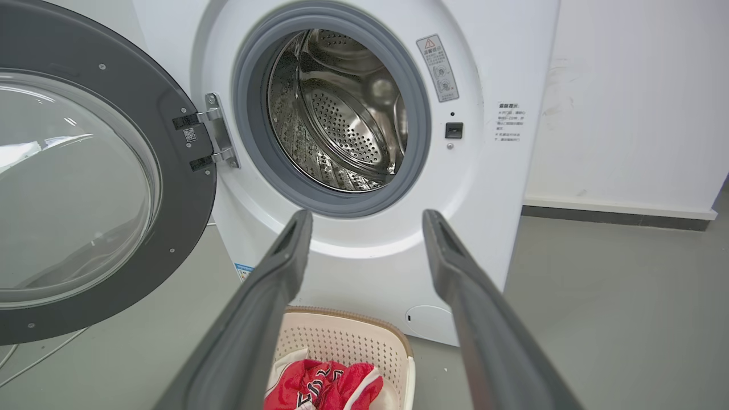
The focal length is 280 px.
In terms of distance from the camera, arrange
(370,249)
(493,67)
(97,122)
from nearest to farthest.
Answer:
(493,67) → (97,122) → (370,249)

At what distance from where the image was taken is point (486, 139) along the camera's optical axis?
358 mm

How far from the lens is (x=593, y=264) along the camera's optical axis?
2.555ft

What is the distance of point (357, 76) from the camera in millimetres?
768

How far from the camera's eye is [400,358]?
1.635 ft

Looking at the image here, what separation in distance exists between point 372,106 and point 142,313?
35.18 inches

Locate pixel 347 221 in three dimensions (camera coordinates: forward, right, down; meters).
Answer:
(0.532, -0.027, 0.038)

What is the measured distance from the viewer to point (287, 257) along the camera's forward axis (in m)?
0.09

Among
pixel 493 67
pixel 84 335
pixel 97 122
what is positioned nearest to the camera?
pixel 493 67

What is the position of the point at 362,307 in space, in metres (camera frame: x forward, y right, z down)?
(0.620, 0.002, 0.233)

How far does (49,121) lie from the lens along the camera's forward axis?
1.123 ft

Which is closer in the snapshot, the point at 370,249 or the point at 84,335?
the point at 370,249

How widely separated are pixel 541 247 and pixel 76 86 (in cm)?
110.4

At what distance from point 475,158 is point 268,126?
384 millimetres

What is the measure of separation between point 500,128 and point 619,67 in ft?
2.28

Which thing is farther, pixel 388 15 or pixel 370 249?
pixel 370 249

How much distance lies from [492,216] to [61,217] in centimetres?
61.5

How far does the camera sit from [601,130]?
80.9 cm

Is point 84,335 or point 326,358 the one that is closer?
point 326,358

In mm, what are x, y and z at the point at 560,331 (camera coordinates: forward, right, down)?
(624, 451, 297)

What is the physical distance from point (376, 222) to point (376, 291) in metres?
0.16

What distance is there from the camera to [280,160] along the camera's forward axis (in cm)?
57.3

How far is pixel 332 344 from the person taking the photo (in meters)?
0.58
